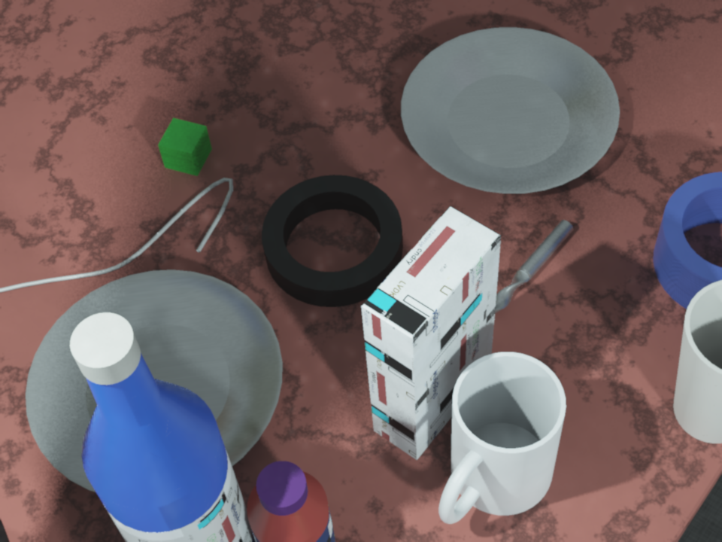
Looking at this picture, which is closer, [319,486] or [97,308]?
[319,486]

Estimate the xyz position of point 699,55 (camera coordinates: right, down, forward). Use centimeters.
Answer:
(29.4, -18.7, 104.6)

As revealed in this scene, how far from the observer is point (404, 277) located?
0.73 meters

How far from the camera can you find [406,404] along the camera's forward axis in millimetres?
789

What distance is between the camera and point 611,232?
950 mm

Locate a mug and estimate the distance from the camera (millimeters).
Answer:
[506,419], 856 millimeters

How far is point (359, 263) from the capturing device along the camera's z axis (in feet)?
3.01

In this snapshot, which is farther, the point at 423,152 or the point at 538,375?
the point at 423,152

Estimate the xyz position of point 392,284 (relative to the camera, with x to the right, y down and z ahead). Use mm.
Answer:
(19, 8, 728)

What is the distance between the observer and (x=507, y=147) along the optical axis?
1.00 m

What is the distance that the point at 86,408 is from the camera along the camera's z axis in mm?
884

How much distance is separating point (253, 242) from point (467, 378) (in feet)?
0.84

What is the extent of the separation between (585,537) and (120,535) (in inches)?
12.56

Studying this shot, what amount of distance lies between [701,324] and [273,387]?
0.993 ft

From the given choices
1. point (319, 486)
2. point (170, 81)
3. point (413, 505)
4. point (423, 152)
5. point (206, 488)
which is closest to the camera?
point (206, 488)

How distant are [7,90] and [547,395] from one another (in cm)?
56.9

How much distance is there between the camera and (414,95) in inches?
39.93

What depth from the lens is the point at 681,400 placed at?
2.720 feet
